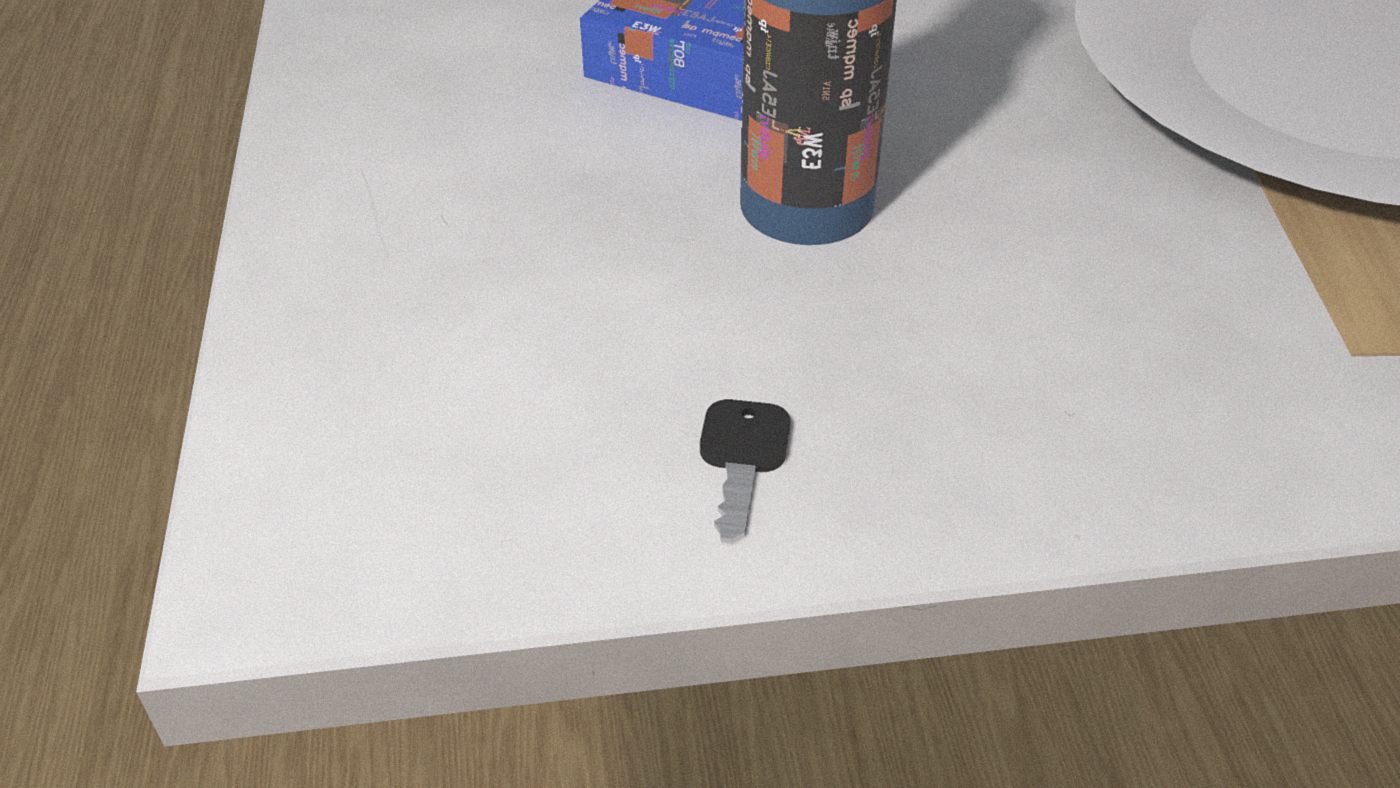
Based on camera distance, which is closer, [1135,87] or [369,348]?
[369,348]

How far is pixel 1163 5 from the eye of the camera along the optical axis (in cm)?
54.0

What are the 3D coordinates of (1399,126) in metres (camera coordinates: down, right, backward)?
(-0.095, 0.250, -0.488)

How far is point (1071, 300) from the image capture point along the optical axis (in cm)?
42.9

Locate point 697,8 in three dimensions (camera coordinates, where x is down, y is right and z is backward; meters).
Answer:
(-0.143, -0.001, -0.508)

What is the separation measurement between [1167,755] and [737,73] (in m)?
0.98

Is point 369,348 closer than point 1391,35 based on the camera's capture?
Yes

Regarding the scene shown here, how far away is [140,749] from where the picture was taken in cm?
126.7

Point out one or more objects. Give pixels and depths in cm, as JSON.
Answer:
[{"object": "key", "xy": [742, 454], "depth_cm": 37.9}]

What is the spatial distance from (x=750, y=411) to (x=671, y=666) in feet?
0.26

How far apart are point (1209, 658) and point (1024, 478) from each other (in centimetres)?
106.9

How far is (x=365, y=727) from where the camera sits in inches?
50.52

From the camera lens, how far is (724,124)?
0.50m

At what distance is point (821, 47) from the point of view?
39.8 cm

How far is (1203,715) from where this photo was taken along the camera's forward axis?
50.79 inches

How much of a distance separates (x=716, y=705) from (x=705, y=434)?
3.144 ft

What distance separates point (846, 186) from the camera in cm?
43.6
